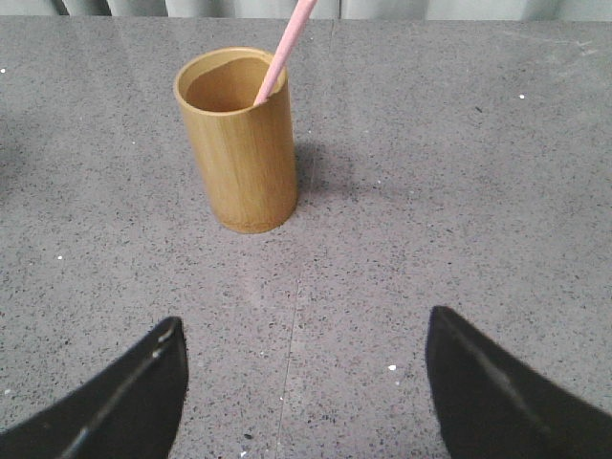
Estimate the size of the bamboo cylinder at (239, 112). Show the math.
True size: about 14.6 cm
Endpoints: (220, 50), (276, 225)
Size in pixels = sqrt((276 - 220)^2 + (225 - 50)^2) = 184 px
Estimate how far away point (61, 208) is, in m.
0.436
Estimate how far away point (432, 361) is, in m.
0.109
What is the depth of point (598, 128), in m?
0.475
